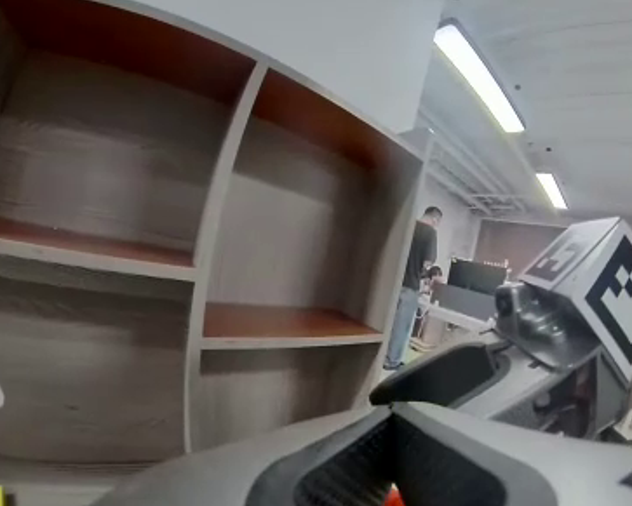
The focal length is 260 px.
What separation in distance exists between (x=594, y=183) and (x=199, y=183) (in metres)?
4.232

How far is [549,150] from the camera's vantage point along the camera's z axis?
85.78 inches

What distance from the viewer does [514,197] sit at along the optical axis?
3.439 meters

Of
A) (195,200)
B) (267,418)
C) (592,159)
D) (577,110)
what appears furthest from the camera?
(592,159)

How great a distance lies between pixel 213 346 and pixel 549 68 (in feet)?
8.412

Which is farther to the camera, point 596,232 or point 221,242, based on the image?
point 221,242

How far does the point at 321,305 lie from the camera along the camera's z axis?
17.06 inches

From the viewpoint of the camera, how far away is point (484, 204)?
12.935ft

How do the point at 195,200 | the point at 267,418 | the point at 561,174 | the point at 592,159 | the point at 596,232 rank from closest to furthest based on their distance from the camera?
the point at 596,232, the point at 195,200, the point at 267,418, the point at 592,159, the point at 561,174

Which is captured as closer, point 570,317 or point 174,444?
point 570,317

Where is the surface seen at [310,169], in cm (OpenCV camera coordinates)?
(-1.0, -13.0, 40.7)

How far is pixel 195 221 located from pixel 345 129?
0.226 m

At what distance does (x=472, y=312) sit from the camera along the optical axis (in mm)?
1997

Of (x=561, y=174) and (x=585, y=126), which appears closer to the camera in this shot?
(x=585, y=126)

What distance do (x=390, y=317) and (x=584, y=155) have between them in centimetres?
341.3

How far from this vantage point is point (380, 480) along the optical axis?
8.1 cm

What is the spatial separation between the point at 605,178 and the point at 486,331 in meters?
3.960

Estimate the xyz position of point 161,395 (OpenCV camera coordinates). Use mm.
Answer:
(-226, 192, 327)

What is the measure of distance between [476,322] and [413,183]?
208.6 centimetres

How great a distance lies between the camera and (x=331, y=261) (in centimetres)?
43.7

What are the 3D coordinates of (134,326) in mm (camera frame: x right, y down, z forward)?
(-235, 87, 310)

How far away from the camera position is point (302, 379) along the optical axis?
43.0cm

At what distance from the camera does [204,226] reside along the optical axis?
23.3cm
